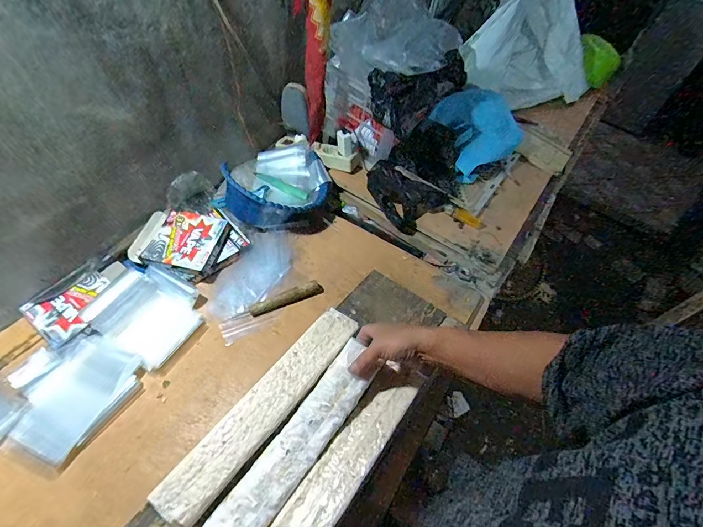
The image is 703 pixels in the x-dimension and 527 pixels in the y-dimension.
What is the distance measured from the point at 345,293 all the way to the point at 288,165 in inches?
14.88

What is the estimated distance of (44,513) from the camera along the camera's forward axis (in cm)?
51.5

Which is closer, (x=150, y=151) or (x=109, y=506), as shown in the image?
(x=109, y=506)

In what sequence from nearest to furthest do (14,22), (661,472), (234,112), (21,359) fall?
(661,472)
(14,22)
(21,359)
(234,112)

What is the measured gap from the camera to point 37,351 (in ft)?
2.080

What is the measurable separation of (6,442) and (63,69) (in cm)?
57.8

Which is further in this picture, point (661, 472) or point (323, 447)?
point (323, 447)

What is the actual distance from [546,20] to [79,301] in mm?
1364

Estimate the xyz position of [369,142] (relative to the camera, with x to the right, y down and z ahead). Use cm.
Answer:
(4.7, -31.9, 95.6)

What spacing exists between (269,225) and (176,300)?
263 mm

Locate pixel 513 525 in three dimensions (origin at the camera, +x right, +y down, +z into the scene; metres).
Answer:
(0.131, 0.212, 0.292)

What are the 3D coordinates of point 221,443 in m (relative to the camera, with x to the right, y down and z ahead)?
(-0.182, 0.254, 0.509)

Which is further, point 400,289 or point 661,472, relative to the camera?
point 400,289

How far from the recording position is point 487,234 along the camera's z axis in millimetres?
859

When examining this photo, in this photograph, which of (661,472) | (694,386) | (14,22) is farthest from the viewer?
(14,22)

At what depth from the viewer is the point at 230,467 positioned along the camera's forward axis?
493mm

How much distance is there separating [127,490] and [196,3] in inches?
31.66

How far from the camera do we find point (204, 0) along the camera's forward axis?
0.641 meters

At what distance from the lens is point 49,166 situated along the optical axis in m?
0.593

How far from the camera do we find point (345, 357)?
56.1 cm

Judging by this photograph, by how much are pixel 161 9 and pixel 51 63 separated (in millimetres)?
195

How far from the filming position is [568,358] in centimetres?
41.0

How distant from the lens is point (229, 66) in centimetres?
75.4
